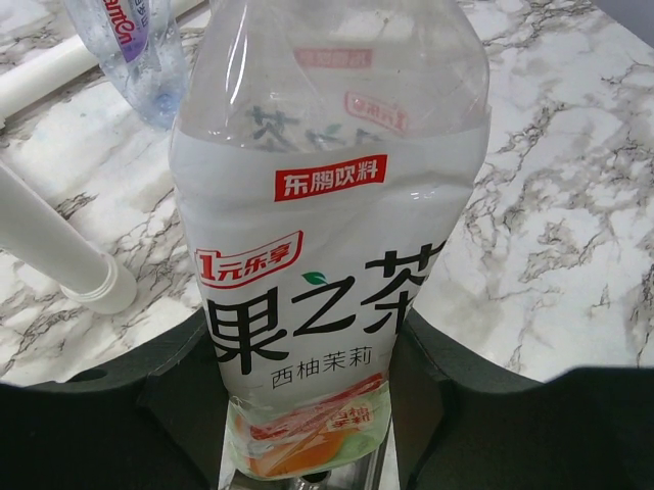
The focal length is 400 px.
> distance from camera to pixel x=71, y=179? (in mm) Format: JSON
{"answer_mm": 314}
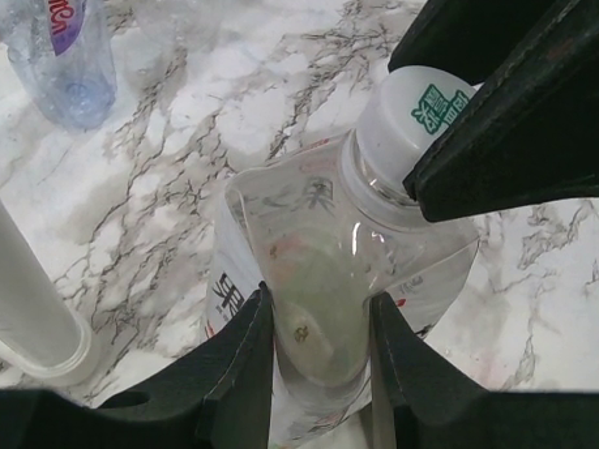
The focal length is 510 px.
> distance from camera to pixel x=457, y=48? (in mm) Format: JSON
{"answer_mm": 108}
